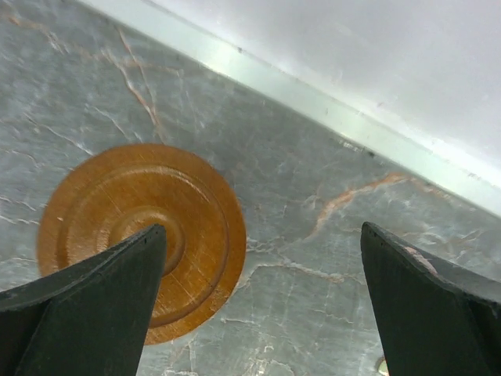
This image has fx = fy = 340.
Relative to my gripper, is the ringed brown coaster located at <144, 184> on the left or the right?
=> left
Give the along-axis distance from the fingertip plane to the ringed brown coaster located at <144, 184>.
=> 41 mm
